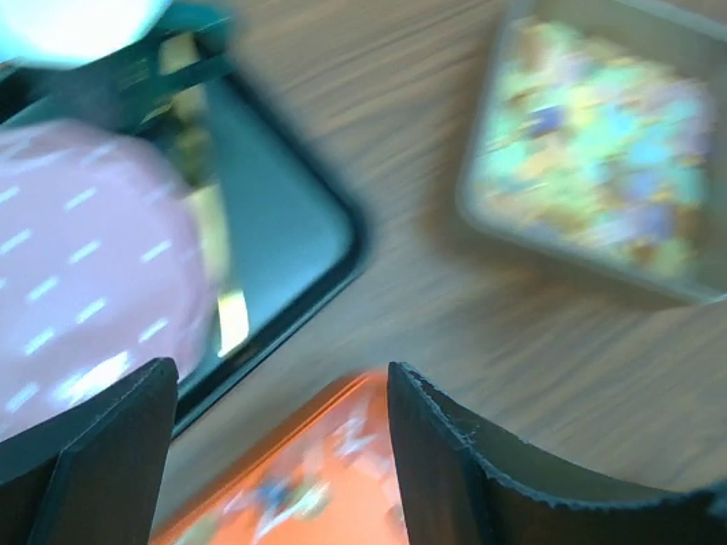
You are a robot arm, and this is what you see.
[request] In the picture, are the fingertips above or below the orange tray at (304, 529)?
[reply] Above.
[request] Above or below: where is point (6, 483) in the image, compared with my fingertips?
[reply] Below.
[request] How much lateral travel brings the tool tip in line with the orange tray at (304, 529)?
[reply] Right by 4 mm.
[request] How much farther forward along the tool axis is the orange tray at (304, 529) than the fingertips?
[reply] 23 mm.
